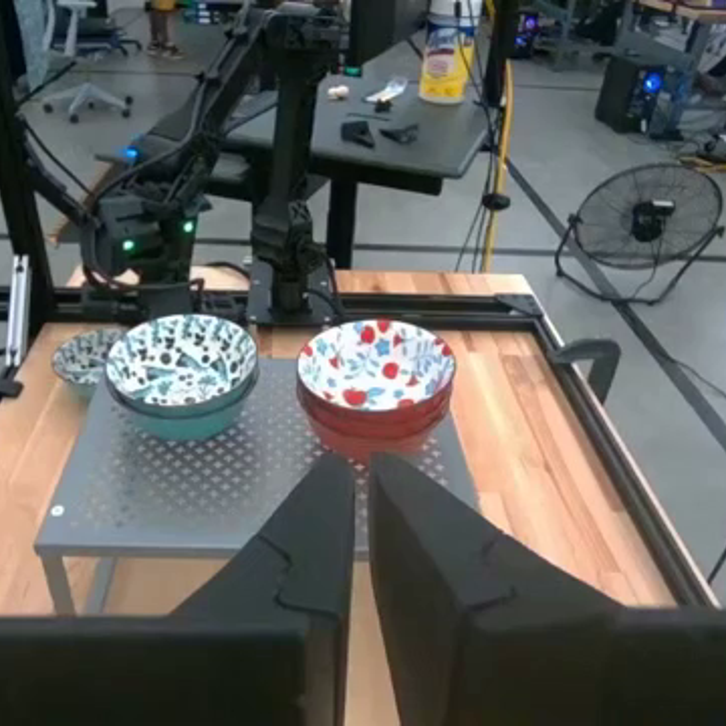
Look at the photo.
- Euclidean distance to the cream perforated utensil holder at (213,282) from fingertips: not visible
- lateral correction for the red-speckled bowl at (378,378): right
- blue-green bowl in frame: YES
